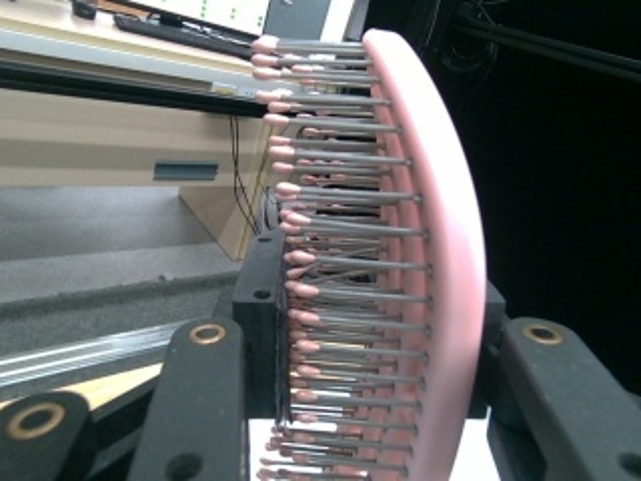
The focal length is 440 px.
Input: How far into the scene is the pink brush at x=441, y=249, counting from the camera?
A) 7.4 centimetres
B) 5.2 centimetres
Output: A
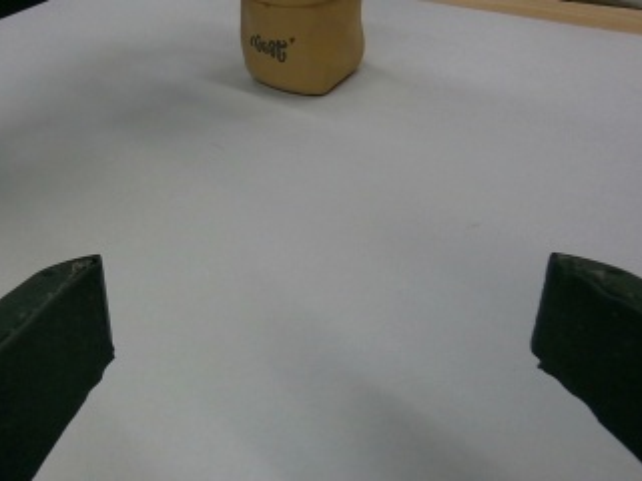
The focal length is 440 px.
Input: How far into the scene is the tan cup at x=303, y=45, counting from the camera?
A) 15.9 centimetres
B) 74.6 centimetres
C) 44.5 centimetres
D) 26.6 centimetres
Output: D
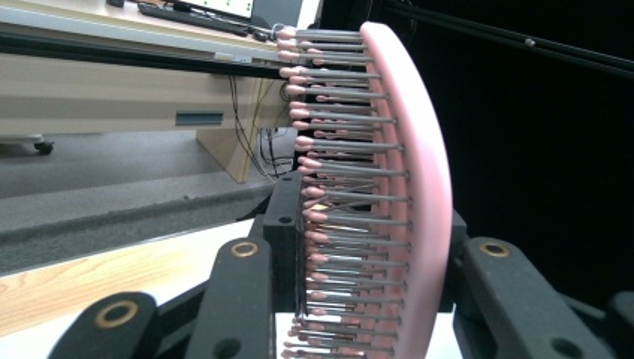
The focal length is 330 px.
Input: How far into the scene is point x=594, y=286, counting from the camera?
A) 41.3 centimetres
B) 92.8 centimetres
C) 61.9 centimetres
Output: B
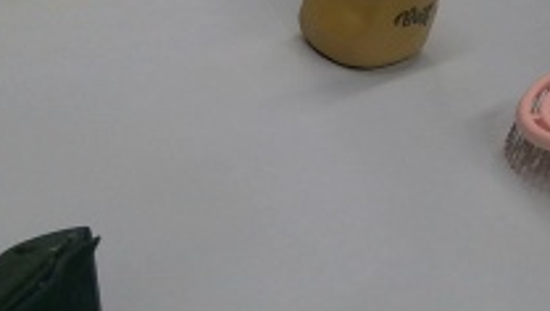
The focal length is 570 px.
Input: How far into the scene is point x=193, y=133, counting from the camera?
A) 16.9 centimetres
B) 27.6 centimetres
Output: B
